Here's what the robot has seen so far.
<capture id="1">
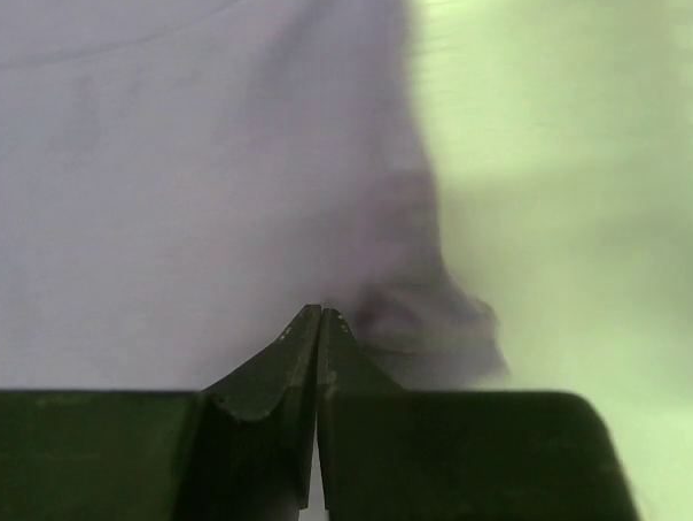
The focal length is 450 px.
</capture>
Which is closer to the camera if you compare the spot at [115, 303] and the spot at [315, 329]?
the spot at [315, 329]
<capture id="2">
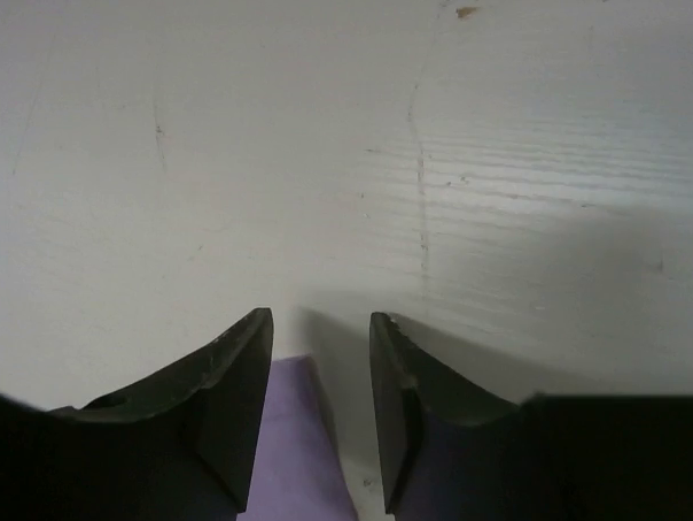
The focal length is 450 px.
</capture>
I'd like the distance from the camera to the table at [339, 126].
150 millimetres
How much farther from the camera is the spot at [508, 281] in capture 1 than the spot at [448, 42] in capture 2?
28 millimetres
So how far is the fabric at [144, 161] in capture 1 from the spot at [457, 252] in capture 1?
113 millimetres
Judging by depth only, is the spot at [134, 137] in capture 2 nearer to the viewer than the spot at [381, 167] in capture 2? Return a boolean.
false
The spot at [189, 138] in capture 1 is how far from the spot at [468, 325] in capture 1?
118 millimetres
